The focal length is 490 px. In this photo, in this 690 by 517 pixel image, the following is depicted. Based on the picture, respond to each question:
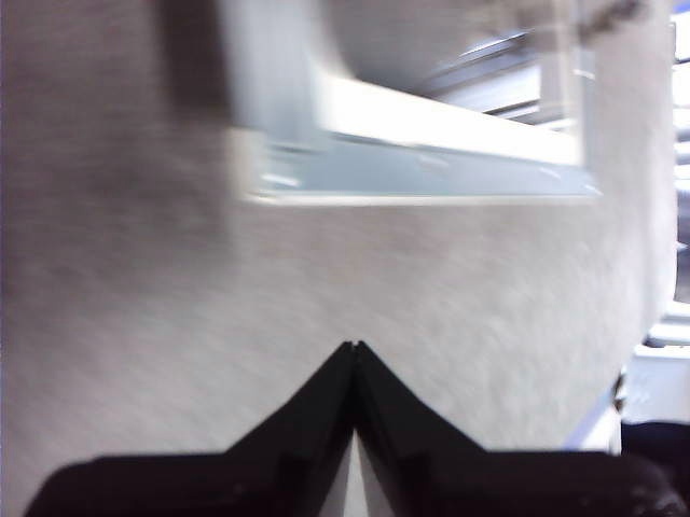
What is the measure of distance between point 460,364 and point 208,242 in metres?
0.186

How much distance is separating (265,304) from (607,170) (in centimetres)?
44.4

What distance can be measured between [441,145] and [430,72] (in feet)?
0.276

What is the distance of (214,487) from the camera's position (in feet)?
0.174

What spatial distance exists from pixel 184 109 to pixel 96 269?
0.189 feet

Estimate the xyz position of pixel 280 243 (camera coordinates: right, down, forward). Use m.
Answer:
(-0.028, -0.006, 0.189)

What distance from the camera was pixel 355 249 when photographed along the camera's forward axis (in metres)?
0.221

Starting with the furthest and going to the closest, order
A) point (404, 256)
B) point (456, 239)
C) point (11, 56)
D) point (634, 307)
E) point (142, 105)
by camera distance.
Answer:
point (634, 307) → point (456, 239) → point (404, 256) → point (142, 105) → point (11, 56)

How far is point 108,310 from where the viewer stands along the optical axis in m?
0.142

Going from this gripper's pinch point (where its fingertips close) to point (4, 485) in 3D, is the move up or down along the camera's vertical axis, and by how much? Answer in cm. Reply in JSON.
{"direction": "down", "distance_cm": 2.8}

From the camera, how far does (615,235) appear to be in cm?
53.2

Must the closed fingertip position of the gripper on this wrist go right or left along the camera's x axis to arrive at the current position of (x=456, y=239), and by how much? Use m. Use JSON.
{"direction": "right", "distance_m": 0.060}

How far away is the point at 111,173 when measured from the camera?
14.2 centimetres

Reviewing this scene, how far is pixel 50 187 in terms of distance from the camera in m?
0.130

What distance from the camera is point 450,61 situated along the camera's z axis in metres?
0.273

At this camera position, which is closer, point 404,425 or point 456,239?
point 404,425

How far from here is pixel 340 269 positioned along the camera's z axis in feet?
0.701

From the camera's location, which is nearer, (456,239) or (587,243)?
(456,239)

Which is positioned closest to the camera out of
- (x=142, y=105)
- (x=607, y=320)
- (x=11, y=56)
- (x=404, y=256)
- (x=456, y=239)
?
(x=11, y=56)

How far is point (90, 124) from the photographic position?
137 millimetres

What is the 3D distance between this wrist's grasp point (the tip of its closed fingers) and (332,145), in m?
0.070

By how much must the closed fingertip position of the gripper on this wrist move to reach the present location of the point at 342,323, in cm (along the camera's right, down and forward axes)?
(-0.6, -0.1, 9.3)

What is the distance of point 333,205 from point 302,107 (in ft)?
0.231

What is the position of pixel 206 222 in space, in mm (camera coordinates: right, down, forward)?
(-49, -12, 164)

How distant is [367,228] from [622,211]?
0.439 metres

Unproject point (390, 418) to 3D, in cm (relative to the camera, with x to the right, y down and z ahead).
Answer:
(0.7, 2.9, 8.9)
